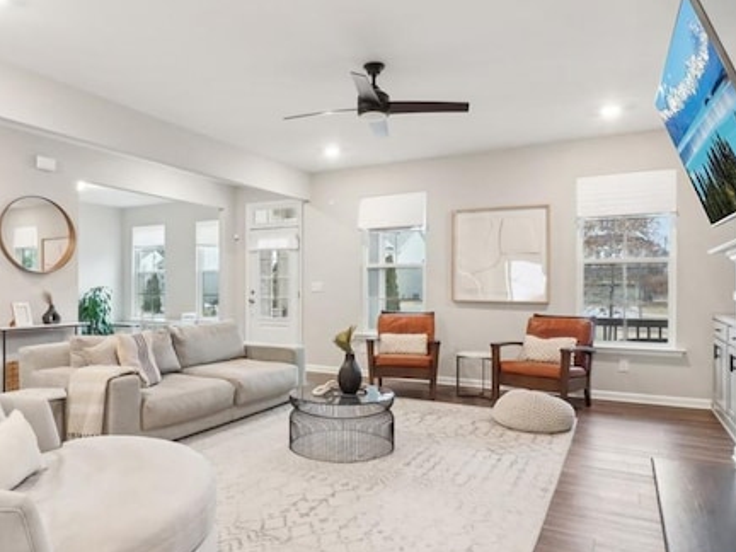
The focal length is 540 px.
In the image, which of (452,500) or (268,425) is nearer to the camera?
(452,500)

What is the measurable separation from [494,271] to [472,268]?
255 millimetres

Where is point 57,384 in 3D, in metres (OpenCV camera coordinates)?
(-2.07, 0.72, 3.37)

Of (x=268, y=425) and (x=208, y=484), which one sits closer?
(x=208, y=484)

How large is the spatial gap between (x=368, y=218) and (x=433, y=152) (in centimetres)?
117

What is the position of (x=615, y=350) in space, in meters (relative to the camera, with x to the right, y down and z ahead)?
(2.51, 0.77, 5.65)

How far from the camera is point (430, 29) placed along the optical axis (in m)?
3.47

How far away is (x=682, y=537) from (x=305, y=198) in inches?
227

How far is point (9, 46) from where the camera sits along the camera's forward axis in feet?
11.5

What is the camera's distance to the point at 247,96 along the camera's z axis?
14.8 ft

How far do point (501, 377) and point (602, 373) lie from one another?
1291 millimetres

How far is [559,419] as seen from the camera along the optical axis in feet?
13.9

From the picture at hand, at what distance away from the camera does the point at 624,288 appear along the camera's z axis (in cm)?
578

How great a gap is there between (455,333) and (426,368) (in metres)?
1.01

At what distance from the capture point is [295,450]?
3636 millimetres

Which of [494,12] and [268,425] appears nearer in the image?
[494,12]

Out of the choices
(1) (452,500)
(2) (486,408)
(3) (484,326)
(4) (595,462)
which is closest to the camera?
(1) (452,500)

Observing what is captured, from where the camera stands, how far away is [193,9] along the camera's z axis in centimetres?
314

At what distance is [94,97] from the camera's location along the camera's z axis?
14.3 feet

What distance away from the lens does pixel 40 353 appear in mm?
3577

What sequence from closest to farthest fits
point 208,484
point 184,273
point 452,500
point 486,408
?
point 208,484 < point 452,500 < point 486,408 < point 184,273

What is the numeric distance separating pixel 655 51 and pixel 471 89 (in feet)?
4.13

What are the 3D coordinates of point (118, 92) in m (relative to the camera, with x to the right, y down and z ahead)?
(-2.05, -1.49, 4.33)
